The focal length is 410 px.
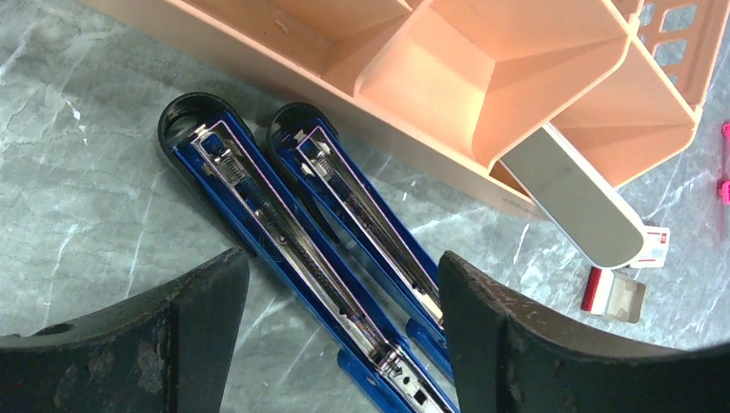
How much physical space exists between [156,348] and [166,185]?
0.088 meters

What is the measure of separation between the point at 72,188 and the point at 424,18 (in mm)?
153

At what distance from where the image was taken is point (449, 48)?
0.620 feet

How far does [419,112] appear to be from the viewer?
0.184 meters

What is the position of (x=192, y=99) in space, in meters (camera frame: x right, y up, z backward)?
(-0.058, 0.036, -0.138)

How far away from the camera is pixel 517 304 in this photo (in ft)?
0.310

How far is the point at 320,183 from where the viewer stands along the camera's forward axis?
0.163 m

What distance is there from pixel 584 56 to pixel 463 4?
5.3cm

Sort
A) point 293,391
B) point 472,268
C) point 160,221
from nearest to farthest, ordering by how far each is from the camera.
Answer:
point 472,268 → point 160,221 → point 293,391

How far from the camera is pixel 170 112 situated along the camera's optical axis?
0.445 feet

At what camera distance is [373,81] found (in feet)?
0.555

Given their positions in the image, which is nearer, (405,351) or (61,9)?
(61,9)

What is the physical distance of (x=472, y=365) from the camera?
10.5cm

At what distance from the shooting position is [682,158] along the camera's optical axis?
420 mm

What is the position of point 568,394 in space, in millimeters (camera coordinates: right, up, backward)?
(29, -27, -58)

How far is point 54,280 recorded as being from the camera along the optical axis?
0.448ft

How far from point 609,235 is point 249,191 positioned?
0.166m

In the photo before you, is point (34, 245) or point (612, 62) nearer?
point (34, 245)

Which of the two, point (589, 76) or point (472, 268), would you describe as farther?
point (589, 76)

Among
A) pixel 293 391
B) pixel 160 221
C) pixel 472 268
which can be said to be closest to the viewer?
pixel 472 268

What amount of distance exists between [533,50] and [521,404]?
0.524ft

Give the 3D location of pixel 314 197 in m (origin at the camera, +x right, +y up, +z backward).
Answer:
(-0.020, 0.004, -0.166)

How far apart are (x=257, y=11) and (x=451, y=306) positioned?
0.416 ft
